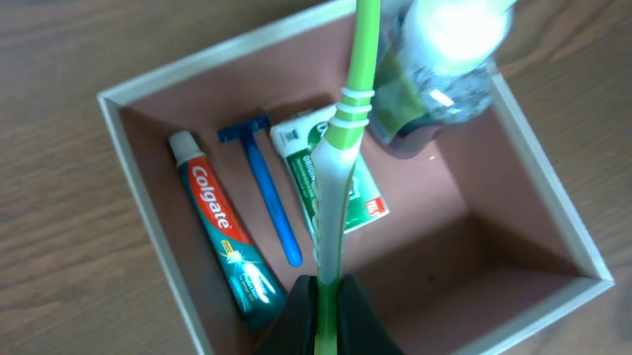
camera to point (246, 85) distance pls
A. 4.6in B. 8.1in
B. 8.1in
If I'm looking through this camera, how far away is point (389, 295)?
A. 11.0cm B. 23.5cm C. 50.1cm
B. 23.5cm
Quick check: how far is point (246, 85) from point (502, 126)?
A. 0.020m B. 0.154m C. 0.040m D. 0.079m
B. 0.154m
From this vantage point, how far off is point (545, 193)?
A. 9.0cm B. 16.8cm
B. 16.8cm
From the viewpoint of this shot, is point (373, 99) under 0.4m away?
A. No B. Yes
B. Yes
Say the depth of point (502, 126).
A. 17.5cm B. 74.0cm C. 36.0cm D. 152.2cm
A. 17.5cm
